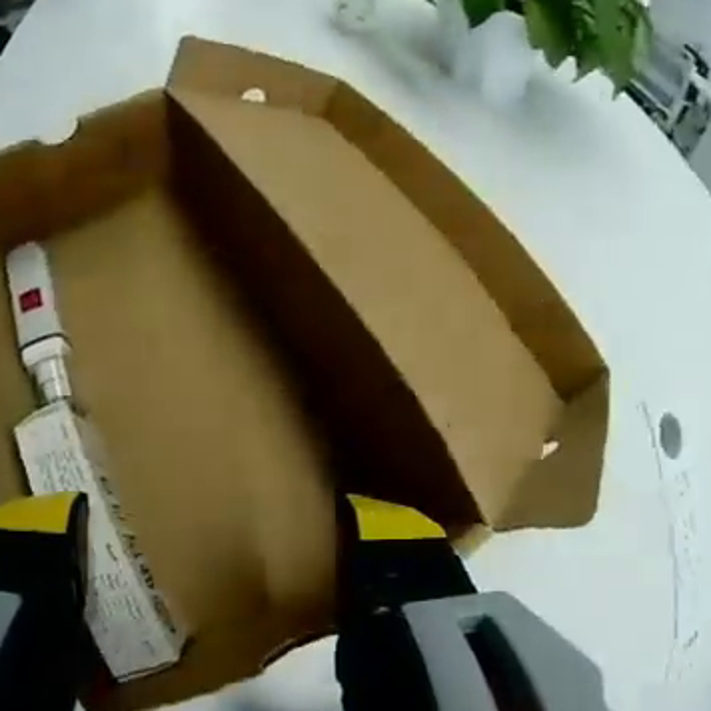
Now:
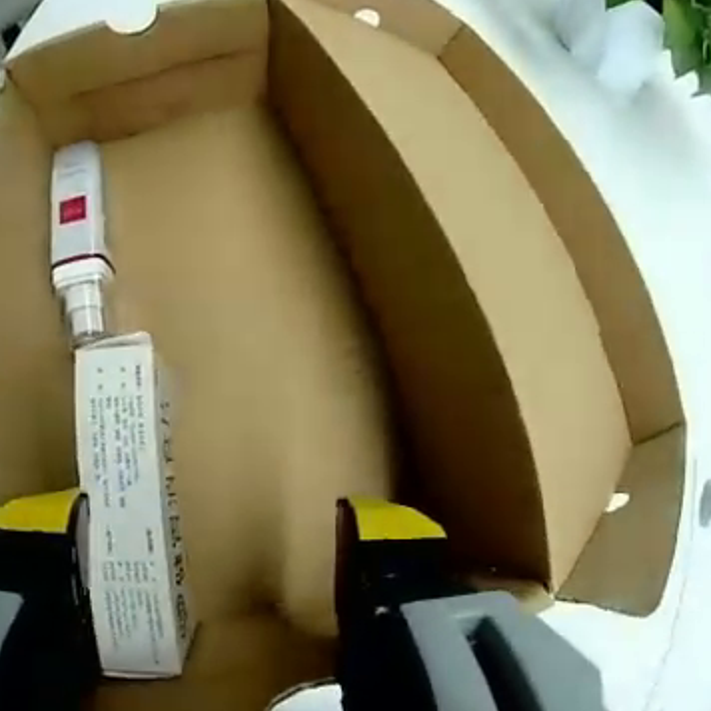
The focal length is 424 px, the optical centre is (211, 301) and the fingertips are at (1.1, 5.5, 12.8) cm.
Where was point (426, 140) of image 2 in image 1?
[312, 202]
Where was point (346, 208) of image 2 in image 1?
[251, 265]
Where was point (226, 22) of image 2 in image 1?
[134, 125]
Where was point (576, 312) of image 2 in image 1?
[482, 311]
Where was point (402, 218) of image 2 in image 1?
[295, 268]
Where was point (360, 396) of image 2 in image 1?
[292, 415]
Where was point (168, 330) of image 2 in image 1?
[120, 391]
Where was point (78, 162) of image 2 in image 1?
[29, 260]
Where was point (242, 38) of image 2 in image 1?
[149, 136]
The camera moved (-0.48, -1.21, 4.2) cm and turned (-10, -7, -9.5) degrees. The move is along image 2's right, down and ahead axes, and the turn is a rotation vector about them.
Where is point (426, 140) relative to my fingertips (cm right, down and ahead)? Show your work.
Same point in image 1: (312, 202)
Lens distortion: too large to triangulate
Depth by eye ~ 14.7 cm
Right of the camera ~ 8.7 cm
Down from the camera ~ -6.5 cm
From the fingertips = (right, down, depth) - fingertips = (8.7, -6.5, 14.7) - (1.1, 5.5, 12.8) = (7.6, -12.0, 1.9) cm
Between the fingers? no
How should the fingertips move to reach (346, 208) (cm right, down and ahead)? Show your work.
Same point in image 1: (251, 265)
Lens distortion: too large to triangulate
Depth by eye ~ 19.2 cm
Right of the camera ~ 6.5 cm
Down from the camera ~ -4.4 cm
From the fingertips = (right, down, depth) - fingertips = (6.5, -4.4, 19.2) - (1.1, 5.5, 12.8) = (5.4, -9.9, 6.4) cm
Between the fingers? no
